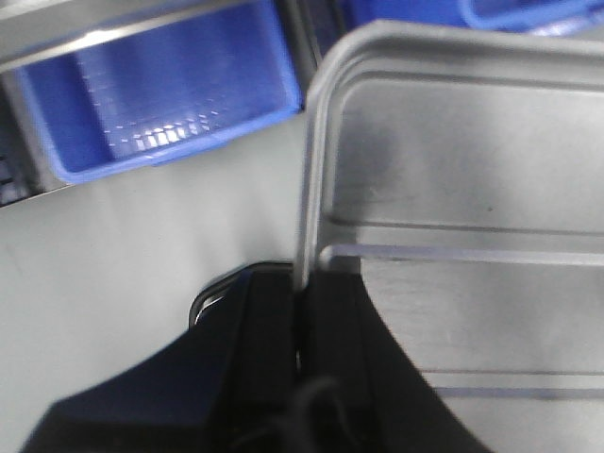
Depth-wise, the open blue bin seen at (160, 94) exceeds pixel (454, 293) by 65 cm.
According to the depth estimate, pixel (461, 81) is 13 cm from the camera.
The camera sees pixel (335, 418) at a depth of 7 cm.
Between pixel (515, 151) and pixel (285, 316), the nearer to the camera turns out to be pixel (285, 316).
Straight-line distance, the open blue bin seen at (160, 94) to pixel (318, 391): 80 cm.
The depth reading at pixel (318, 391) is 8 cm.
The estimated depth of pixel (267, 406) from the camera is 8 cm.
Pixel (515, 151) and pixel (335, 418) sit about 10 cm from each other.
